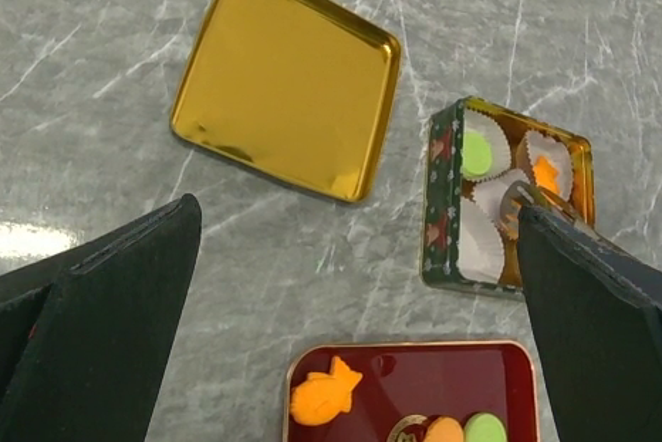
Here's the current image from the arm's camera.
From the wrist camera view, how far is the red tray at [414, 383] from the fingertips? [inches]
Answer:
Approximately 14.2 inches
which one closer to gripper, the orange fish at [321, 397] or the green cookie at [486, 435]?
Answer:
The orange fish
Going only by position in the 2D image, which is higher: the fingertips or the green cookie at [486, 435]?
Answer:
The fingertips
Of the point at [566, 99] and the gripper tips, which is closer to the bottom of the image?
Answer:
The gripper tips
